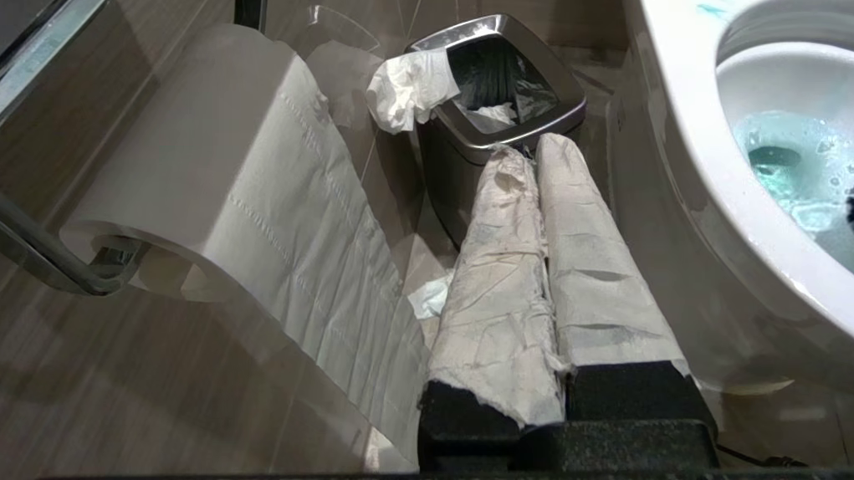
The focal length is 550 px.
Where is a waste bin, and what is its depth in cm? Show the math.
Position in the image: (519, 102)
Opposite edges: (421, 157), (544, 44)
Apparent size = sqrt((544 - 421)^2 + (157 - 44)^2) = 167 px
True size: about 22.4 cm
Distance = focal length * true size / apparent size = 550 * 22.4 / 167 = 73.8 cm
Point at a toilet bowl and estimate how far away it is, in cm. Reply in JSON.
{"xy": [805, 60], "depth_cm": 63.3}
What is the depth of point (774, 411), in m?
0.763
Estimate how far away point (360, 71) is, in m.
0.609
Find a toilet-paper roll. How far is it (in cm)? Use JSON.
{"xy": [229, 184], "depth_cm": 20.8}
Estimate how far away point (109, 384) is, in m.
0.279
